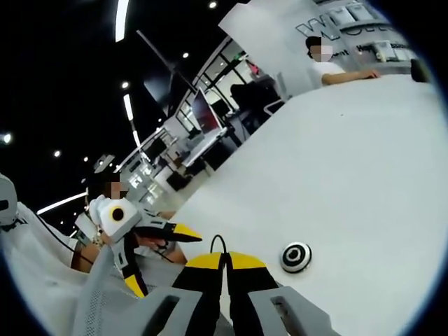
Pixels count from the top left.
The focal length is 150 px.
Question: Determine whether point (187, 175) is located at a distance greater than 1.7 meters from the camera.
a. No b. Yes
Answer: b

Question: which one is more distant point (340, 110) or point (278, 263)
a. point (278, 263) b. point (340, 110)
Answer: b

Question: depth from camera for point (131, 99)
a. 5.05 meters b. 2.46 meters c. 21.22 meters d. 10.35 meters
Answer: b

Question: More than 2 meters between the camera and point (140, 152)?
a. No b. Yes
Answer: b

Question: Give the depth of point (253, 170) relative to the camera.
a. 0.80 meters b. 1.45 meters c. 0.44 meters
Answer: c

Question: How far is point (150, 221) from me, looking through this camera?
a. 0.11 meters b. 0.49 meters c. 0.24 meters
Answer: c

